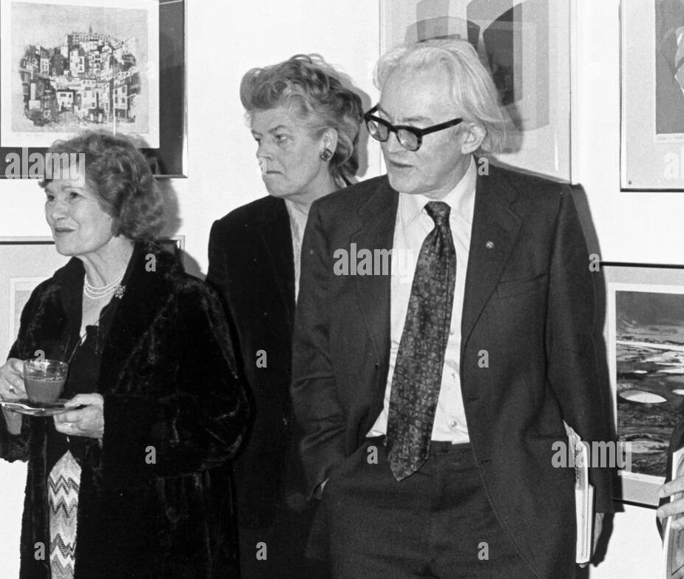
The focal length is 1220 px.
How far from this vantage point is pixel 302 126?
3427 millimetres

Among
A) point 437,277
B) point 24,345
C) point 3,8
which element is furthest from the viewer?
point 3,8

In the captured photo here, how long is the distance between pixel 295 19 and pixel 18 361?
6.74ft

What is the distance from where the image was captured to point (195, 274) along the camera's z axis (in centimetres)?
440

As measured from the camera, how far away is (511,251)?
2670 millimetres

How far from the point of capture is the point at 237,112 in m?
4.43

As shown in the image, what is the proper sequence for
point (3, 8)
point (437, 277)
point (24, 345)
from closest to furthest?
point (437, 277), point (24, 345), point (3, 8)

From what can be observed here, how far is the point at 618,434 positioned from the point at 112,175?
5.32 feet

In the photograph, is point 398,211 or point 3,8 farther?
point 3,8

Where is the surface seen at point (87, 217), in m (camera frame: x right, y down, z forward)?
(-0.66, -0.19, 3.17)

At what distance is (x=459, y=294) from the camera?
8.77ft

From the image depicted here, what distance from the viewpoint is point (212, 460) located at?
3085mm

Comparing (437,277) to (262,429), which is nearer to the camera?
(437,277)

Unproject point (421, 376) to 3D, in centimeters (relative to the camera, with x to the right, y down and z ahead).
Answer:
(17, 19, 262)

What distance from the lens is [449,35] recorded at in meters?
3.95

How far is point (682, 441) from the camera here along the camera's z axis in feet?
8.29

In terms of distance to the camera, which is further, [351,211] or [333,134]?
[333,134]

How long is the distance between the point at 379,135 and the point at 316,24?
1916 mm

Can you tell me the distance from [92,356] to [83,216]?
366 mm

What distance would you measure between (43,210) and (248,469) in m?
1.24

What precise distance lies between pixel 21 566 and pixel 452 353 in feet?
4.37

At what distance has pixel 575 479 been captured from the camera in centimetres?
265

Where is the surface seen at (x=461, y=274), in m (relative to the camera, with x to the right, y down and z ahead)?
(0.26, -0.03, 2.69)
